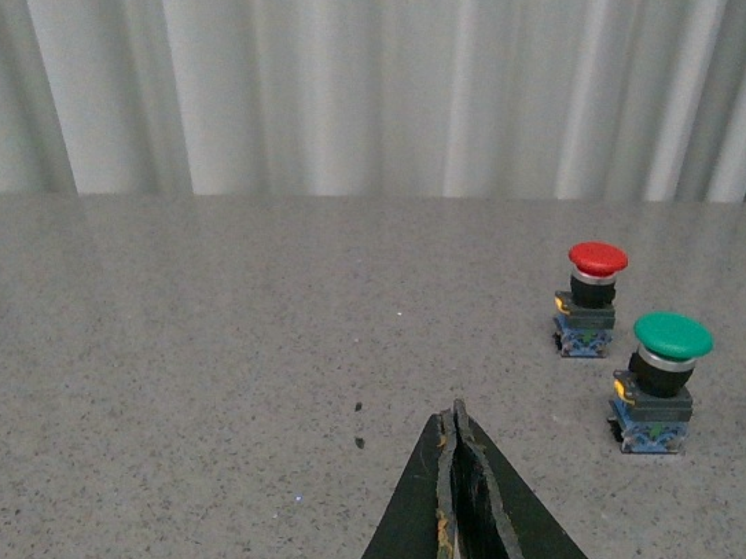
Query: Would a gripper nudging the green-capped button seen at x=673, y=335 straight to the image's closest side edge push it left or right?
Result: Right
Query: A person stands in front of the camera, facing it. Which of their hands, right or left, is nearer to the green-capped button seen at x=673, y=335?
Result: Left
